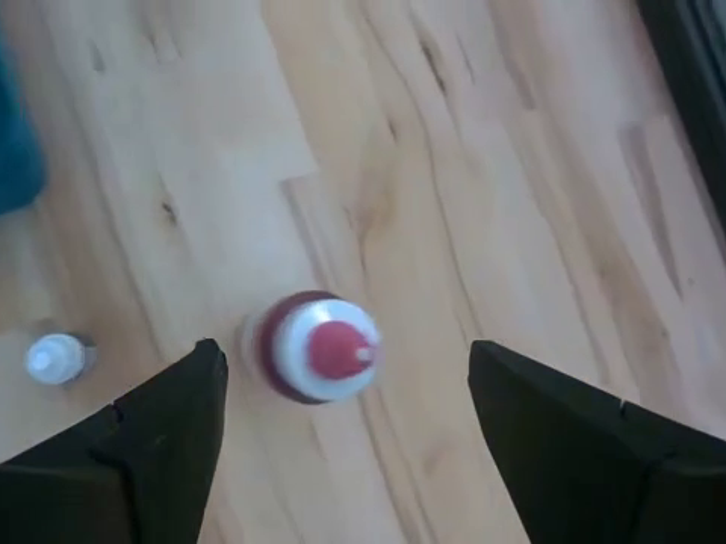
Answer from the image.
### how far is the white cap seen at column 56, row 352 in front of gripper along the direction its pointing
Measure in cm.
5.0 centimeters.

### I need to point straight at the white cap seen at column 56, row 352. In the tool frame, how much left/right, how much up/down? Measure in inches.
Left: 3.7 inches, then down: 1.1 inches.

